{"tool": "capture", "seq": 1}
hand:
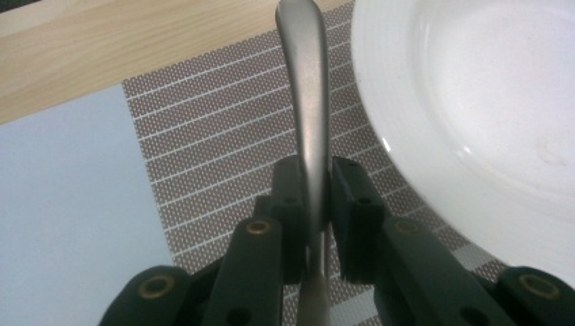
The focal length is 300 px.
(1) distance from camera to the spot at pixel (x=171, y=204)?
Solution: 148 millimetres.
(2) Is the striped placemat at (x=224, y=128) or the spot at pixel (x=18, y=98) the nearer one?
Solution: The striped placemat at (x=224, y=128).
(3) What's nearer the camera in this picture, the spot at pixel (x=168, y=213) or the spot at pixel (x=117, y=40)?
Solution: The spot at pixel (x=168, y=213).
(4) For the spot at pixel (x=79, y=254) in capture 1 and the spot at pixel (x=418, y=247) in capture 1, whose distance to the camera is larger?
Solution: The spot at pixel (x=79, y=254) in capture 1.
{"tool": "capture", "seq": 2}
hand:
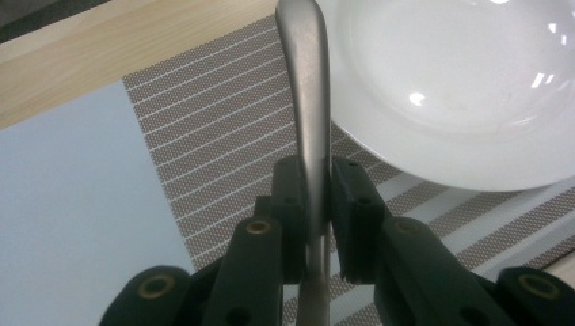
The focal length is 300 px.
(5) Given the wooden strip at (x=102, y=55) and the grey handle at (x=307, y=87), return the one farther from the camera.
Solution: The wooden strip.
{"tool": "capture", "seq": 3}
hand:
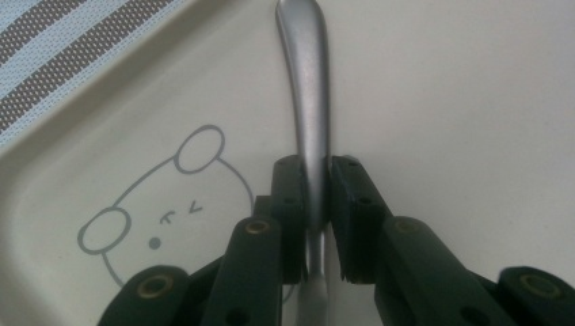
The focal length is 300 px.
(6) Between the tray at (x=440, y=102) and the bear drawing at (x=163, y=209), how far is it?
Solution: 117 millimetres.
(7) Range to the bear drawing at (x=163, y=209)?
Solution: 113 millimetres.
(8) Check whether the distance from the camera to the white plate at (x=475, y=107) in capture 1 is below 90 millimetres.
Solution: Nope.
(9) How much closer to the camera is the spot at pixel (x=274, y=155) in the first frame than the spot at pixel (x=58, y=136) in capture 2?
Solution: 44 millimetres.
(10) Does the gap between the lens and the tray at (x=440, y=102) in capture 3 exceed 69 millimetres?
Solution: Yep.
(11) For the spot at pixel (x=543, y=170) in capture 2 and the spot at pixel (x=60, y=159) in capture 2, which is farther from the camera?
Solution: The spot at pixel (x=60, y=159) in capture 2.
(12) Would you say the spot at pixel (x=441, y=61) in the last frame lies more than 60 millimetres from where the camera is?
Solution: Yep.
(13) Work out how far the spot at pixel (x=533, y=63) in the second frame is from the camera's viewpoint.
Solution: 193 millimetres.
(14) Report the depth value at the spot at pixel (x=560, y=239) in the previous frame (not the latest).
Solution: 172 millimetres.
